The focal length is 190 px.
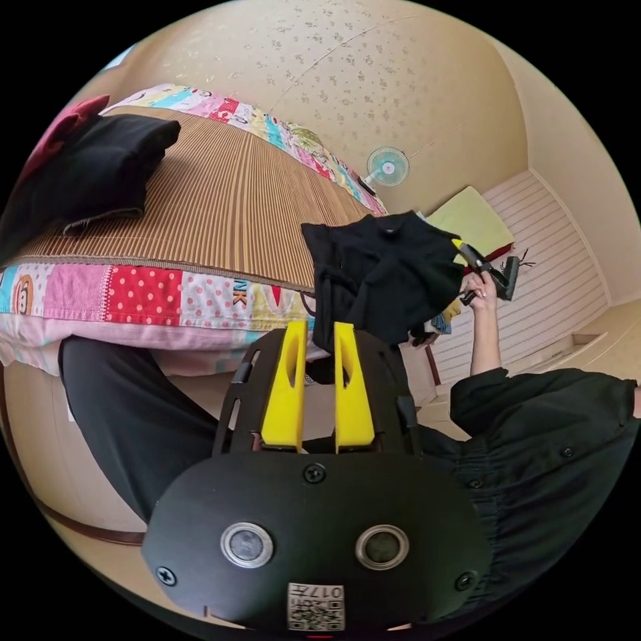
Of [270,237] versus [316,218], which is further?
[316,218]

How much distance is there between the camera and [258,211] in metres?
0.373

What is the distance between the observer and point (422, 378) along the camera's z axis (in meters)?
2.230

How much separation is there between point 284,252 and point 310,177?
634mm

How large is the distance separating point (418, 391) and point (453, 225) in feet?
7.134

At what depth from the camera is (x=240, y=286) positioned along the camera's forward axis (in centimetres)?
27.8

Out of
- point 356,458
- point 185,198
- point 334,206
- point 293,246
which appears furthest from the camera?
point 334,206

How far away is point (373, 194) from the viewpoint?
1454 mm

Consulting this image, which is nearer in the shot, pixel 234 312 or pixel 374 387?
pixel 374 387

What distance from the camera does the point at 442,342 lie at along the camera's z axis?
2.377m

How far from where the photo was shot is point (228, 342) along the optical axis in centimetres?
28.7

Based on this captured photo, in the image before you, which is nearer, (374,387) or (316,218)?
(374,387)

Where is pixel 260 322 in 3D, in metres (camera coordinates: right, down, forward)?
(-0.106, -0.008, 0.308)

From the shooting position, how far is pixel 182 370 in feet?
1.180

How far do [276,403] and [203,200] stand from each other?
411mm

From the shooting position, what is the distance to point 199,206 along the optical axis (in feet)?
0.879

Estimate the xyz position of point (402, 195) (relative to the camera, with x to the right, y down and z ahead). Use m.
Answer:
(0.955, -1.587, 1.829)

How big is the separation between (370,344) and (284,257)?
32.7 cm

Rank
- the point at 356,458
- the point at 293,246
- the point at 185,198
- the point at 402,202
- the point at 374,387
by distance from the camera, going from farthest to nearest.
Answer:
the point at 402,202, the point at 293,246, the point at 185,198, the point at 374,387, the point at 356,458

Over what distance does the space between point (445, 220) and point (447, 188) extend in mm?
445

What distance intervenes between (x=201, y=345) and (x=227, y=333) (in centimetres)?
4.5

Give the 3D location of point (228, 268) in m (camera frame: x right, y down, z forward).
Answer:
(-0.151, -0.094, 0.270)

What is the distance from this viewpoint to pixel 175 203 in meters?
0.234
